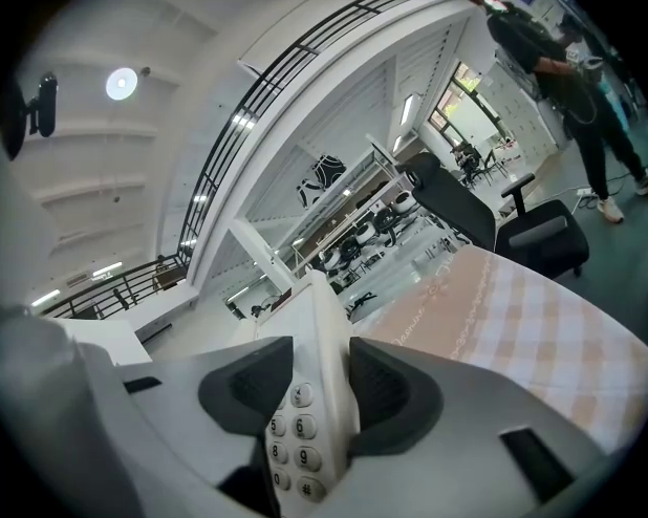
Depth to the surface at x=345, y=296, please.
2.43 metres
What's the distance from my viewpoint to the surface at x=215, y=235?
2.39 metres
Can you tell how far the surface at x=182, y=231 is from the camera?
2.97 metres
